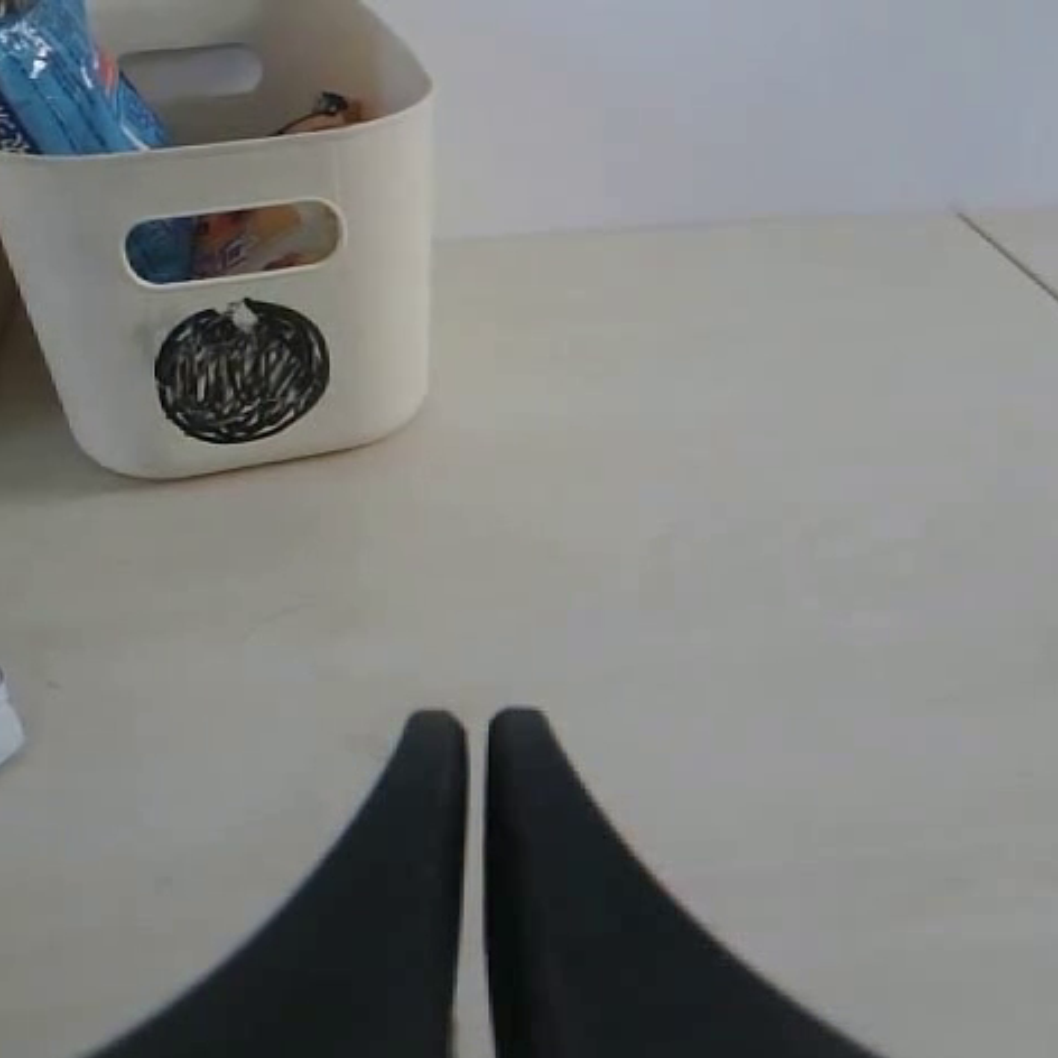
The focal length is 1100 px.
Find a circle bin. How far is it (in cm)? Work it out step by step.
Position in the image: (348, 314)
Edge pixels: (3, 238), (429, 238)
Size in pixels = 429 - 3 = 426 px
Physical size ≈ 15.7 cm
Distance = focal length · physical size / size in pixels = 1100 · 15.7 / 426 = 40.5 cm
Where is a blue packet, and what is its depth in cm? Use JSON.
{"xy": [43, 90], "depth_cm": 41.7}
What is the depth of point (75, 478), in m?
0.47
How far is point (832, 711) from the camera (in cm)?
35.8
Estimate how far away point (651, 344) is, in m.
0.56
